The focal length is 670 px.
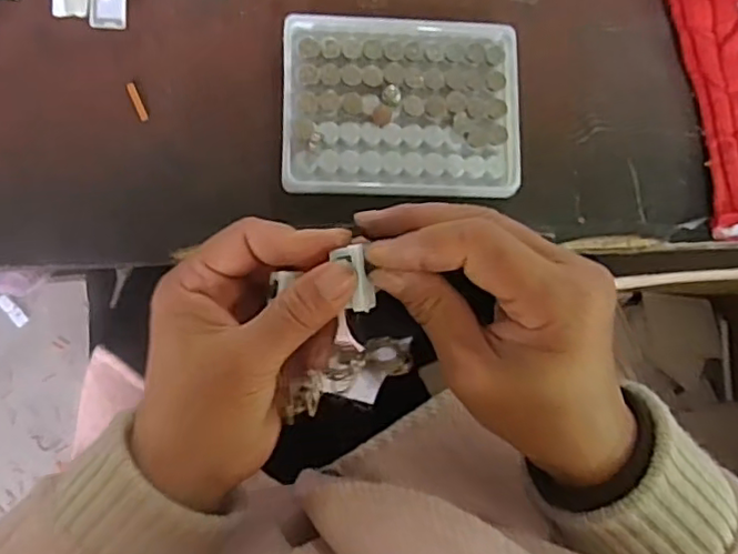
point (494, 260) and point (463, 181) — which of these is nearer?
point (494, 260)

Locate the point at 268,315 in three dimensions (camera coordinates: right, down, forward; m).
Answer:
(-0.041, 0.014, 0.267)

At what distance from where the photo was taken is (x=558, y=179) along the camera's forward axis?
40.1 centimetres

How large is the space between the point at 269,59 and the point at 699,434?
0.989 metres

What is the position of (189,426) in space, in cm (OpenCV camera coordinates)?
(-7.2, 5.8, 26.5)

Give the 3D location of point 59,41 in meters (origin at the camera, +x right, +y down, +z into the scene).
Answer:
(-0.171, -0.130, 0.343)

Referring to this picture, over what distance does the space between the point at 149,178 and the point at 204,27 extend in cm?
9.1

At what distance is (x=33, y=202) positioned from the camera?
337mm

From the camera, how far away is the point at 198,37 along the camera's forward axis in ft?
1.178

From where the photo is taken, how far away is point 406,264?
26.6cm

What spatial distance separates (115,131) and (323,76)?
11.8 cm

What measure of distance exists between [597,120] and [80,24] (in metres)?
0.299

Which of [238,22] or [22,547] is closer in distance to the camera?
[22,547]

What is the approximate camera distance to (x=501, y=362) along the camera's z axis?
26.8 cm

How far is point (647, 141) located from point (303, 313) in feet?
0.833

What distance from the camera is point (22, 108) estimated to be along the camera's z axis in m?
0.338

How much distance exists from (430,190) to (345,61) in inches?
3.30

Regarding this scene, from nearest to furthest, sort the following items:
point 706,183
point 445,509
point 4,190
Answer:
point 445,509, point 4,190, point 706,183

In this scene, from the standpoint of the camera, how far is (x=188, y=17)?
0.356m

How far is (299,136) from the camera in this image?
357 millimetres

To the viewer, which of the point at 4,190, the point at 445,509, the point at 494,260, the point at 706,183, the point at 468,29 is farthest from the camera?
the point at 706,183

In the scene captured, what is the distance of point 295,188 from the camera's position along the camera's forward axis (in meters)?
0.359

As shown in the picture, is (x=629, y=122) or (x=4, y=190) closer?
(x=4, y=190)
